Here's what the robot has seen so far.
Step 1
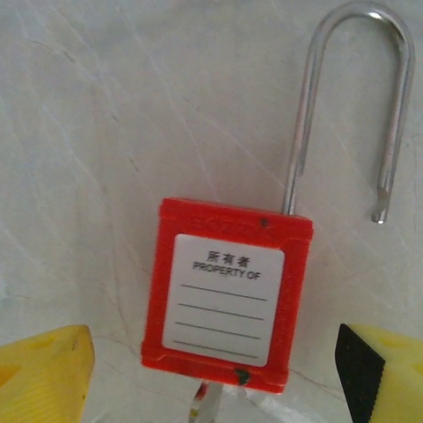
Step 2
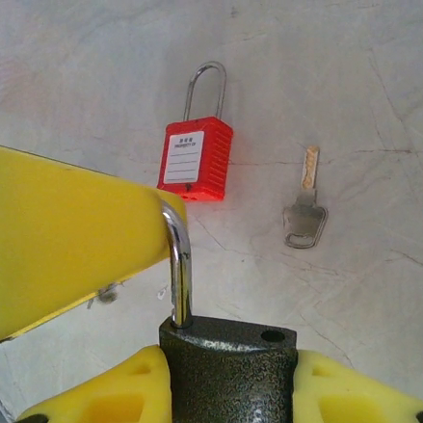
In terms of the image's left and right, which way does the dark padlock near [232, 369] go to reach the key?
right

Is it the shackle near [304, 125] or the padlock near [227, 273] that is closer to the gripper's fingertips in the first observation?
padlock

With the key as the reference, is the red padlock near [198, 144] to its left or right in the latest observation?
left

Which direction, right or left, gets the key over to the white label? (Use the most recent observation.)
left

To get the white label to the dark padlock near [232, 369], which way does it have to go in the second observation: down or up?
down

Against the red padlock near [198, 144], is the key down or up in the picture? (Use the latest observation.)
down

